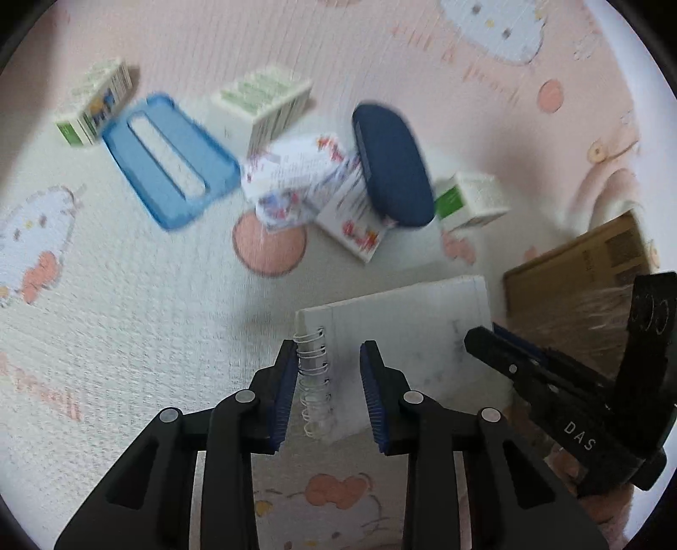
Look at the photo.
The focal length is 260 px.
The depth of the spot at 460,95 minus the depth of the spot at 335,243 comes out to 39 millimetres.
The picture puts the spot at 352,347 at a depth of 135 millimetres.
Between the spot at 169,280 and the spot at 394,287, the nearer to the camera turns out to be the spot at 169,280.
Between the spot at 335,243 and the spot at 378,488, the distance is 208 millimetres.
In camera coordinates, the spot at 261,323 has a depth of 169 millimetres.
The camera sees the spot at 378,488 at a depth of 160 millimetres.
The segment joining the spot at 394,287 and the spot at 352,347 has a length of 95 millimetres.
